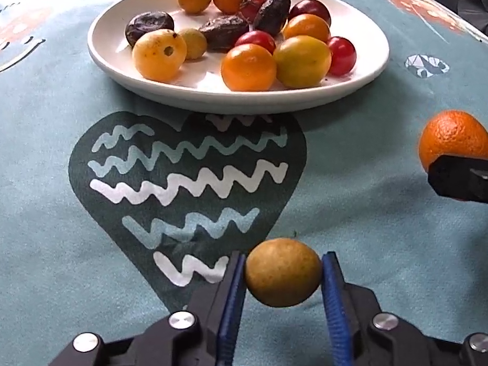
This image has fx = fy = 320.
Give the 3D distance separating the small brown-yellow fruit at (282, 272) and the white plate at (366, 76). Measure in centimeters.
approximately 14.3 cm
Depth reading at the small brown-yellow fruit at (282, 272)? Measure in centimeters.
approximately 10.8 cm
The small brown-yellow fruit at (282, 272) width? Measure in centimeters.
approximately 2.8 cm
